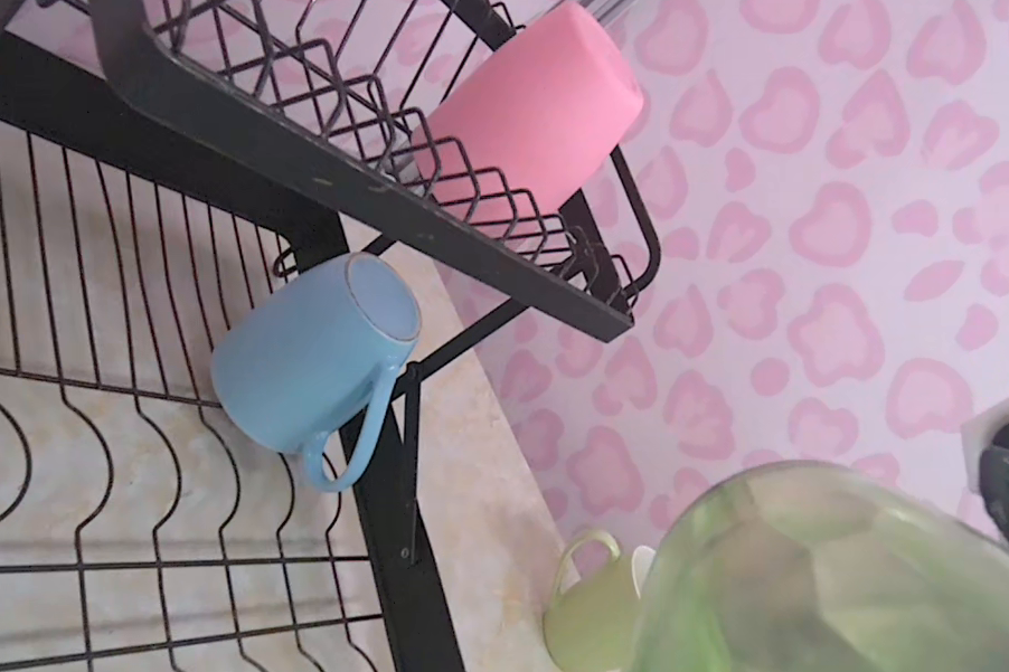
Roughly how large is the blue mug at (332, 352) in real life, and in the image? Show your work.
Actual size ≈ 12.4 cm
Edge pixels: (262, 446), (394, 270)
Size in pixels = √((394 − 262)² + (446 − 270)²) = 220 px
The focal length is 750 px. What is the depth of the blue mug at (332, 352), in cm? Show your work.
Distance = focal length × actual size ÷ size in pixels = 750 × 12.4 ÷ 220 = 42.3 cm
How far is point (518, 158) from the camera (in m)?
0.37
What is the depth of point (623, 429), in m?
0.78
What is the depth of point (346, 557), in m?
0.46
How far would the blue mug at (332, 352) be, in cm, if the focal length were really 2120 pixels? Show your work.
Distance = focal length × actual size ÷ size in pixels = 2120 × 12.4 ÷ 220 = 119.5 cm
